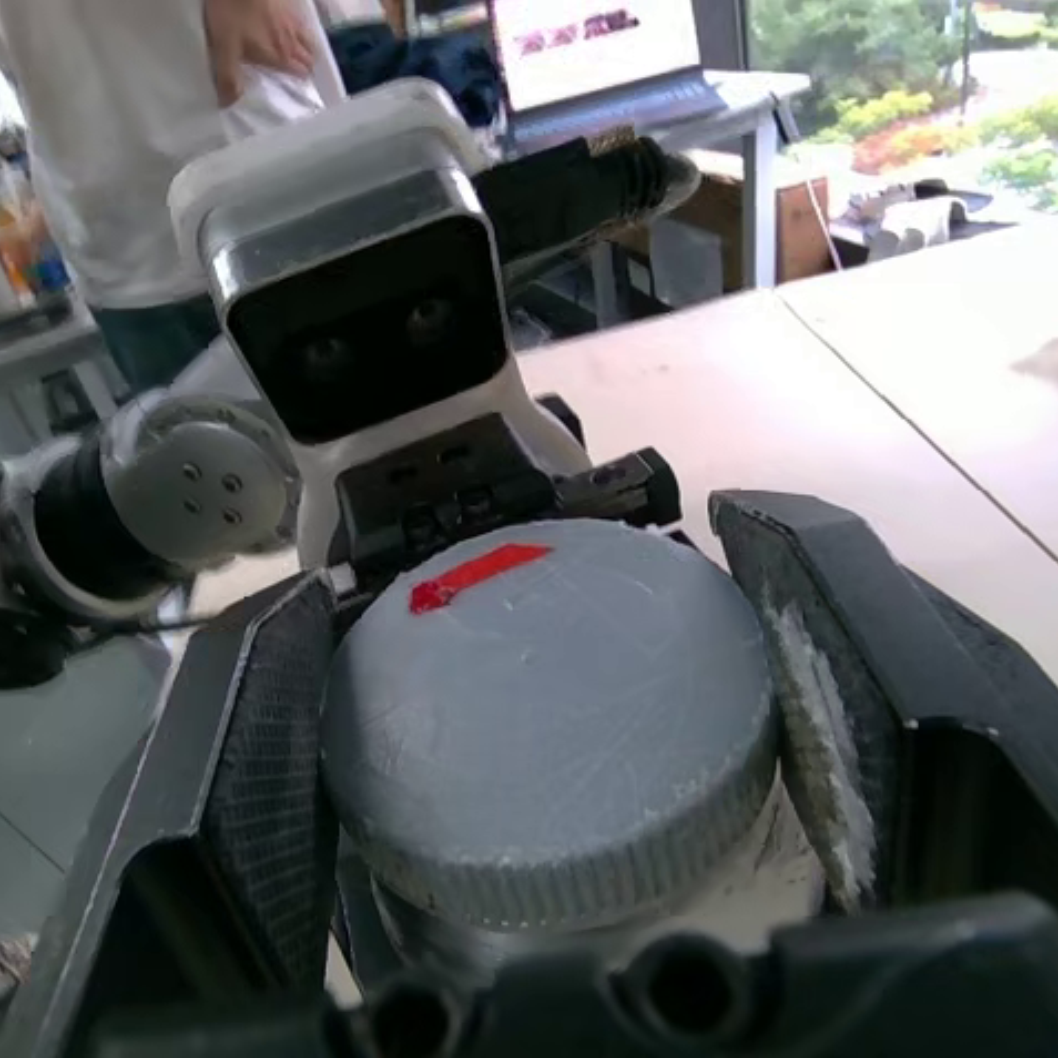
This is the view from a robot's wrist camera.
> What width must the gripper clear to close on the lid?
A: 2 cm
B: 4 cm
B
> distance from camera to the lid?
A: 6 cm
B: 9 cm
B
